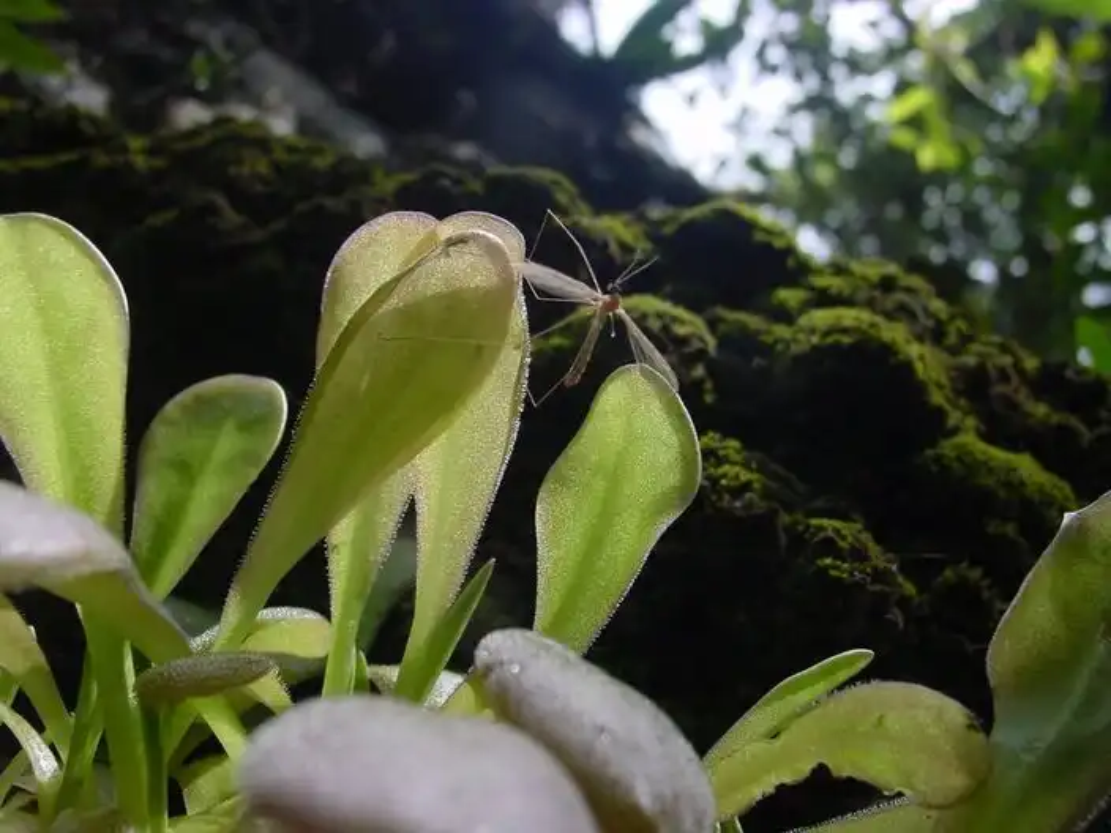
* **more distant: the curled leaf at pixel (867, 748) or the pale green leaf at pixel (461, 477):** The pale green leaf
* **the butterwort leaf at pixel (379, 403) width:** 1.7 cm
* **physical length of the pale green leaf at pixel (461, 477):** 6.6 cm
